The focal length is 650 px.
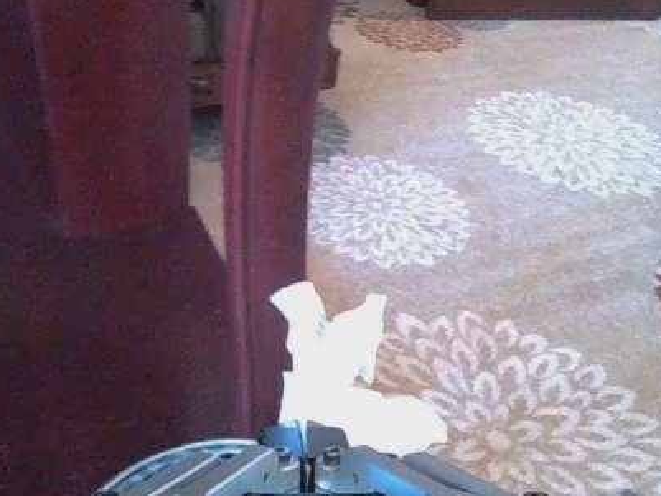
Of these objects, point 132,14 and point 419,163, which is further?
point 419,163

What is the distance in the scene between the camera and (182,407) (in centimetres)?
68.7

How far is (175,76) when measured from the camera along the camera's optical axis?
810mm

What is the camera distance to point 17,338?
72.0 cm

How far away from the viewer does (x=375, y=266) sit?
103.5 centimetres

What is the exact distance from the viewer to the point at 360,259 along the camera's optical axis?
1041mm

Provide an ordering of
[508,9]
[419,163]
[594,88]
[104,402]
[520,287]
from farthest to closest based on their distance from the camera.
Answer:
1. [508,9]
2. [594,88]
3. [419,163]
4. [520,287]
5. [104,402]

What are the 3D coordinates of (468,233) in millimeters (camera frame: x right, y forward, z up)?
(235, 1139, 24)

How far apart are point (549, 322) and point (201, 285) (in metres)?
0.516

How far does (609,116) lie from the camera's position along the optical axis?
1584mm

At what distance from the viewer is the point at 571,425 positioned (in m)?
0.833

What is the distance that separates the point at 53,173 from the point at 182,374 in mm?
314

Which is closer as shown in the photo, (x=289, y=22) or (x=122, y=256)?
(x=289, y=22)

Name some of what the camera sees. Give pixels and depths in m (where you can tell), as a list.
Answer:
- table leg [284,135]: 0.506 m
- crumpled white paper wad [337,378]

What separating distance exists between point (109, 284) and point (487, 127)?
95.4 cm

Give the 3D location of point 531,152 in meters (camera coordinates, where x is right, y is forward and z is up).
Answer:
(0.413, 1.397, 0.196)

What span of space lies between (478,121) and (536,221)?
372mm

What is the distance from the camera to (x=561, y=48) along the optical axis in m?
1.895
